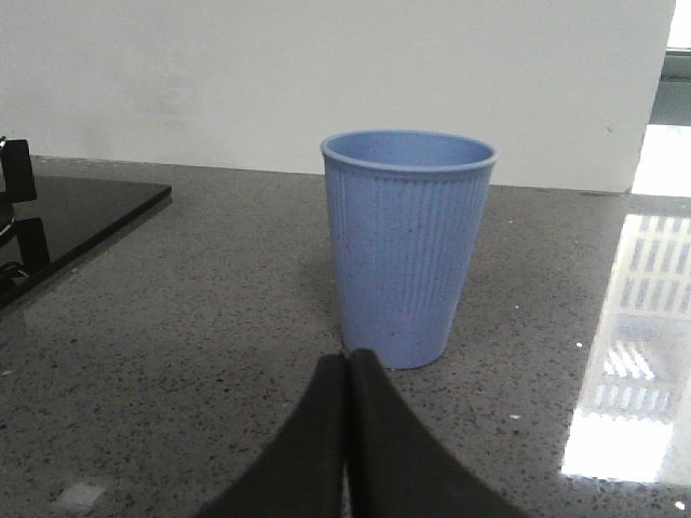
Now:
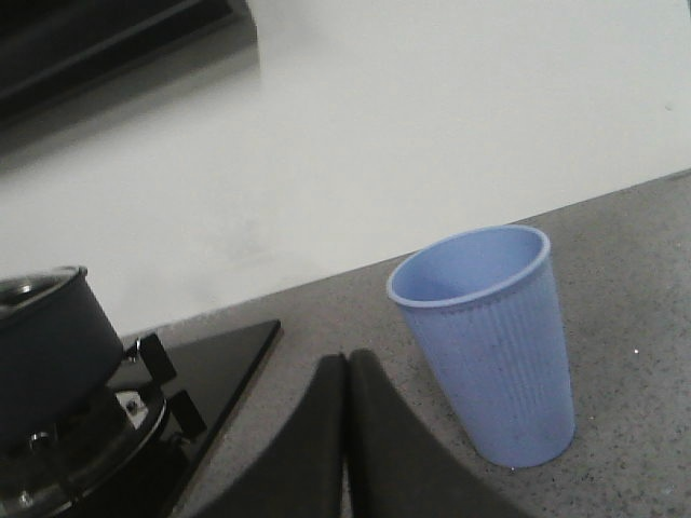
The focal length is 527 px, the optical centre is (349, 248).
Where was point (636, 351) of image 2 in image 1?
[517, 307]
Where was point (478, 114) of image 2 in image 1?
[445, 61]
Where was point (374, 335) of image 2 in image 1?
[269, 229]
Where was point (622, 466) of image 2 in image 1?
[479, 388]
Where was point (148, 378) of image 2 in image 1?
[2, 188]
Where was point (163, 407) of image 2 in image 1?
[9, 224]
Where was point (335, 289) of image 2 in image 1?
[241, 180]
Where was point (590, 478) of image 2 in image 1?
[447, 391]
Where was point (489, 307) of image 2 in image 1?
[424, 186]
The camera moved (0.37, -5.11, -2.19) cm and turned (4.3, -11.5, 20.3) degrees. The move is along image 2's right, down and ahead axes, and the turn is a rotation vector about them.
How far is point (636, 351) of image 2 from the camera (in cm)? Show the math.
Match in image 1: (517, 307)
Lens distortion: small
With the camera's turn undone = (517, 307) rotated by (-4.3, 11.5, -20.3) degrees = (662, 266)
Disparity in y = 266 - 351 = -85 px
Pixels from centre = 266 - 248 = 18 px
Depth = (focal length * move down - pixels from centre * move ahead) / disparity = (527 * (-5.11) - 18 * (-2.19)) / (-85) = (-2692.97 - (-39.42)) / (-85) = -2653.55 / (-85) = 31.2 cm
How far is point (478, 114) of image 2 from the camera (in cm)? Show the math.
Match in image 1: (445, 61)
Lens distortion: small
With the camera's turn undone = (445, 61) rotated by (-4.3, 11.5, -20.3) degrees = (486, 56)
Disparity in y = 56 - 114 = -58 px
Pixels from centre = 56 - 248 = -192 px
Depth = (focal length * move down - pixels from centre * move ahead) / disparity = (527 * (-5.11) - (-192) * (-2.19)) / (-58) = (-2692.97 - 420.48) / (-58) = -3113.45 / (-58) = 53.7 cm
